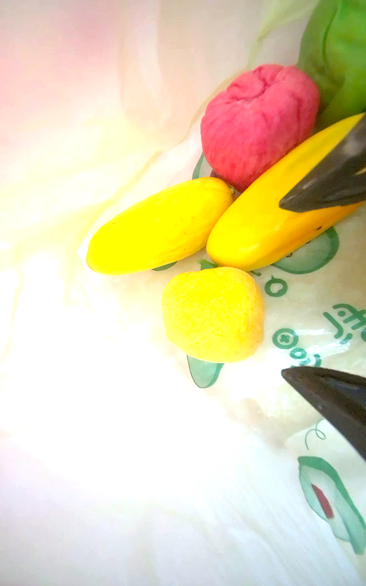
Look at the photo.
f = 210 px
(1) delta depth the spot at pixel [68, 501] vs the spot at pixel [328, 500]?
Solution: around 2.7 inches
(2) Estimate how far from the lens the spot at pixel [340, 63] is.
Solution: around 4.4 inches
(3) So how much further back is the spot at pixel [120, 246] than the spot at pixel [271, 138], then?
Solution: around 1.5 inches
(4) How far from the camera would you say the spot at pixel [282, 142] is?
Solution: around 4.8 inches
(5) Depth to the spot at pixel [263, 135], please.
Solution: around 4.6 inches
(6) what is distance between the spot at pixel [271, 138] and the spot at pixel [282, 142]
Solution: around 0.3 inches
